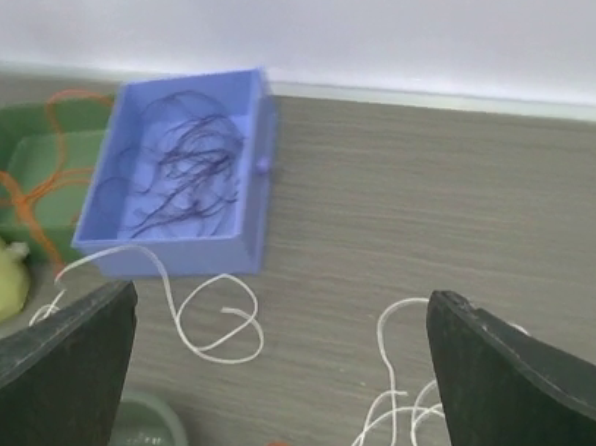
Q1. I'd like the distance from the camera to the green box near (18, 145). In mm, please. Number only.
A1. 742

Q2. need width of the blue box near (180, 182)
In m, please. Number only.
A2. 0.182

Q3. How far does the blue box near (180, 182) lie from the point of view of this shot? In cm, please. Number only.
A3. 65.3

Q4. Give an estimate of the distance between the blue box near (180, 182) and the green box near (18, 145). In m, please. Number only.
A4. 0.253

